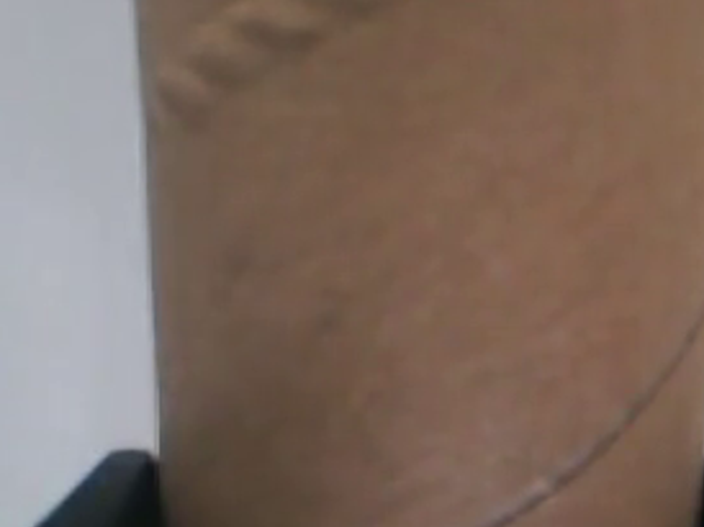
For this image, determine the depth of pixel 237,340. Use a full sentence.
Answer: Looking through the camera, pixel 237,340 is about 9.6cm away.
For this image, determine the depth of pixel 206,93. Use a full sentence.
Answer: Looking through the camera, pixel 206,93 is about 9.0cm away.
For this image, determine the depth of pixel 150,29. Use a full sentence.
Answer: Looking through the camera, pixel 150,29 is about 9.3cm away.
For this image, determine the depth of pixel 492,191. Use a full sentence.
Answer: Looking through the camera, pixel 492,191 is about 8.6cm away.
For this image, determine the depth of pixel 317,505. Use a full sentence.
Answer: Looking through the camera, pixel 317,505 is about 9.7cm away.
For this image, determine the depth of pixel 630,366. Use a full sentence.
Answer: Looking through the camera, pixel 630,366 is about 9.5cm away.
